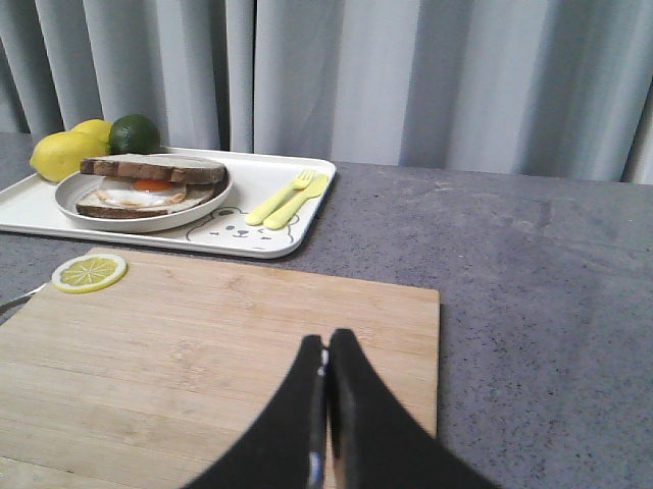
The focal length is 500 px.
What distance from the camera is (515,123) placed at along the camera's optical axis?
686mm

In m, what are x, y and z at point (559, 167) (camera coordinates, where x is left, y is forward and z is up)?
(-0.337, 0.723, 0.093)

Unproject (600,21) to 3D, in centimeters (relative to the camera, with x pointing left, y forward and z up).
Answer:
(-34.3, 62.7, 26.2)

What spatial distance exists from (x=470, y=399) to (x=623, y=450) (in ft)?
0.30

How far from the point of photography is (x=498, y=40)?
653 millimetres

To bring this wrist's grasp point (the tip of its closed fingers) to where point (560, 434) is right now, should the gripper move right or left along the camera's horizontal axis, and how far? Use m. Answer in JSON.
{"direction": "right", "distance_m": 0.145}

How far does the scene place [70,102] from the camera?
0.83m

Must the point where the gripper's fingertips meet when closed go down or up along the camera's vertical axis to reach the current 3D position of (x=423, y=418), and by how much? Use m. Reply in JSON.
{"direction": "down", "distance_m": 0.081}

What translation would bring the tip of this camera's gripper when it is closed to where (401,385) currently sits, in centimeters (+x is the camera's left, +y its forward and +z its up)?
(-4.8, 21.4, -6.8)

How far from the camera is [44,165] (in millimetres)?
634

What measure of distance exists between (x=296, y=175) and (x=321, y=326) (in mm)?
340

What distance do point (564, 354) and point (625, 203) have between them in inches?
13.26

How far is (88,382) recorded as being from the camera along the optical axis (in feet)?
1.09

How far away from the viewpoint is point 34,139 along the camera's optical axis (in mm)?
806

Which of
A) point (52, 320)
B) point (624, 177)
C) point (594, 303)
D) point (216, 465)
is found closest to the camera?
point (216, 465)

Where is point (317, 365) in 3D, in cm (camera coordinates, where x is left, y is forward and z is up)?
(0.1, 9.6, -2.5)

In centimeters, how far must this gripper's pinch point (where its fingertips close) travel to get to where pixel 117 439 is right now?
23.1

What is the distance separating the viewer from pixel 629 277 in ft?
1.57

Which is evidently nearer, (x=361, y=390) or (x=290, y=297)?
(x=361, y=390)

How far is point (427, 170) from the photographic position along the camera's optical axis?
723 mm

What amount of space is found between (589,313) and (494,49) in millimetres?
385

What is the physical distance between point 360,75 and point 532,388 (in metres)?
0.52

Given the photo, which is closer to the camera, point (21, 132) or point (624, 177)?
point (624, 177)

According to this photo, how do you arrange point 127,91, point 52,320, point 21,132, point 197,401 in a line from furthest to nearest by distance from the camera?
point 21,132 > point 127,91 > point 52,320 > point 197,401

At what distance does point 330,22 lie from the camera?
0.71m

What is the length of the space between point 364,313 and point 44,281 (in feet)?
0.95

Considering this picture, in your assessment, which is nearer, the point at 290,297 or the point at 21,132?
the point at 290,297
